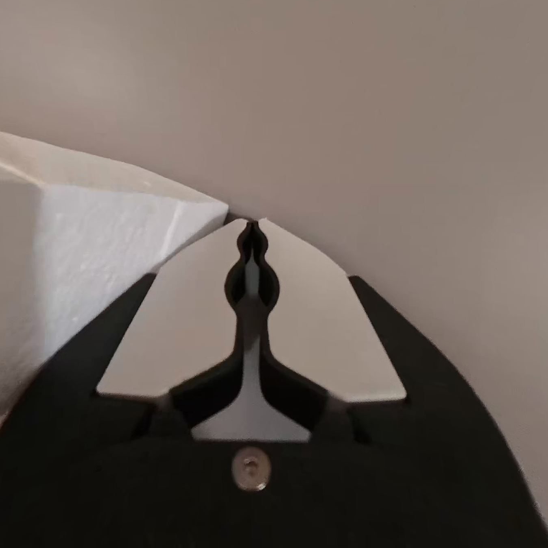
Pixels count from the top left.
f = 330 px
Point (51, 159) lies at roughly 0.07 metres from the camera.
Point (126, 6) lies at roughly 0.13 metres from the camera.
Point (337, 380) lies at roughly 0.07 metres from the camera.
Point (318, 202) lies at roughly 0.14 metres from the camera.
